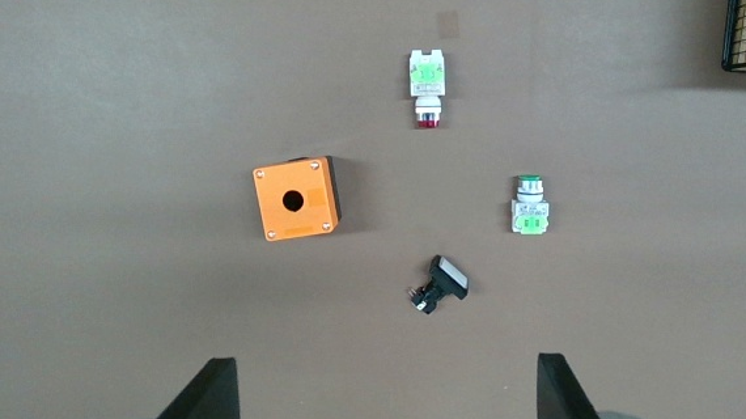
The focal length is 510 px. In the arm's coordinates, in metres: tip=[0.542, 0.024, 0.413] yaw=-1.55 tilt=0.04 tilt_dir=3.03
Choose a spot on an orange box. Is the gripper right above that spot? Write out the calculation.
Orange box: at (297, 189)
Going straight down, the gripper lands at: (416, 183)
Offset right in the image ~ -0.121 m
Offset up in the image ~ 0.006 m
Image right, in the arm's axes = (cos(yaw), sin(yaw)) = (cos(-1.55), sin(-1.55)) = (0.021, -1.000)
Image up, in the arm's axes = (-sin(yaw), cos(yaw)) = (1.000, 0.021)
Move = offset right * image right + offset up * image up = -0.121 * (0.021, -1.000) + 0.006 * (1.000, 0.021) = (0.003, 0.121) m
New position = tip + move = (0.542, 0.024) + (0.003, 0.121) = (0.545, 0.145) m
Length of the move = sqrt(0.003**2 + 0.121**2) = 0.121 m
Lined up (within 0.02 m)? 0.121 >= 0.02, so no
